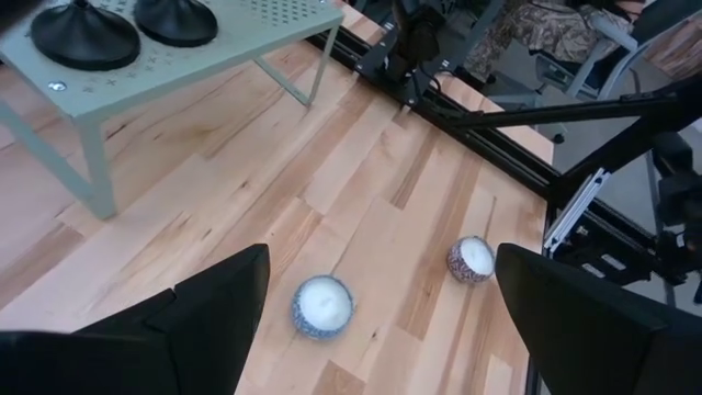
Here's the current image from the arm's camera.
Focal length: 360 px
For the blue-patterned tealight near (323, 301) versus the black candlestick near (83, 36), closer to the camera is the black candlestick.
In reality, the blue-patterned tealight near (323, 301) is 6.5 cm wide.
